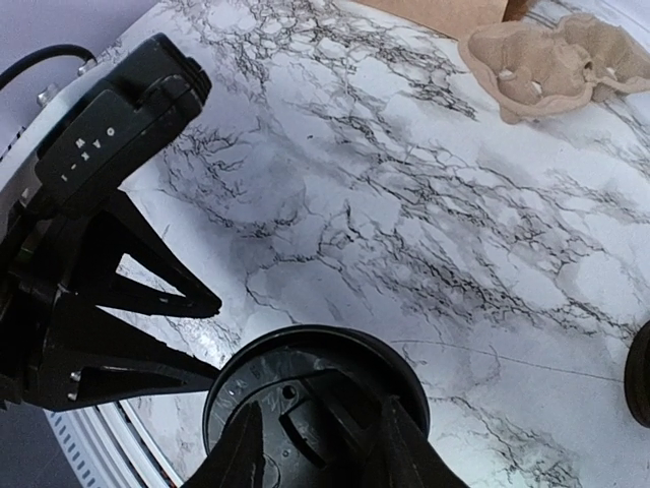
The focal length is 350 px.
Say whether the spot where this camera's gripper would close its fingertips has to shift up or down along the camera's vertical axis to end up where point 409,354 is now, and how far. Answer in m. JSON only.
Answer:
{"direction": "down", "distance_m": 0.024}

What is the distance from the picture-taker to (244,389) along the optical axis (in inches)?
4.94

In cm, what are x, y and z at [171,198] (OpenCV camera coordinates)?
(-13.7, -4.0, 30.9)

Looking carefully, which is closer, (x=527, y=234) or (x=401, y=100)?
(x=527, y=234)

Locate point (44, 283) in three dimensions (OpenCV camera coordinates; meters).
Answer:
(-0.089, 0.014, 0.090)

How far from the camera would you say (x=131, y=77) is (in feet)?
0.23

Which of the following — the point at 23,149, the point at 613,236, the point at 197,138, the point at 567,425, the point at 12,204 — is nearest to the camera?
the point at 23,149

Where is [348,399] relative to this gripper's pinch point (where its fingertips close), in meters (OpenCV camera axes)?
(0.010, 0.001, 0.015)

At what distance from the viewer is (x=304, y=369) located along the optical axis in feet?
0.39

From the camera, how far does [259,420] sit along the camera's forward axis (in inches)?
3.58

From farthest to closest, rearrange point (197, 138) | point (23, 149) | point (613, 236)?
point (197, 138) > point (613, 236) > point (23, 149)

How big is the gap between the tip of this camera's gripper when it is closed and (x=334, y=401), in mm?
17

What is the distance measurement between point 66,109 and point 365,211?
0.22 meters

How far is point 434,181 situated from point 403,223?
0.04 meters

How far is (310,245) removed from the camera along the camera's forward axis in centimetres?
26.2

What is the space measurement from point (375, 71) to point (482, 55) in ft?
0.34

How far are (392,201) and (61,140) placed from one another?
225 millimetres

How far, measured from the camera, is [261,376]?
0.12 m

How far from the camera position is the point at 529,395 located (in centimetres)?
19.2

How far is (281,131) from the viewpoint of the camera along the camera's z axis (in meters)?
0.30

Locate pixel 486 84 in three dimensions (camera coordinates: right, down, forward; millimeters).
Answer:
(127, -117, 224)

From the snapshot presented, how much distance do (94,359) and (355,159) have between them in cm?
23.4

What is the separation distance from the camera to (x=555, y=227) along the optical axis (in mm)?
222

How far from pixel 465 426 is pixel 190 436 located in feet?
0.67

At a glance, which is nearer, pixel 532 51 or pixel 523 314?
pixel 523 314

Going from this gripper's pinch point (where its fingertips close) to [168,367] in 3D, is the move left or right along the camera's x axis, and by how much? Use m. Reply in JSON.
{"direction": "left", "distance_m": 0.058}

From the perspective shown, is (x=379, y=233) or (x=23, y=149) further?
(x=379, y=233)
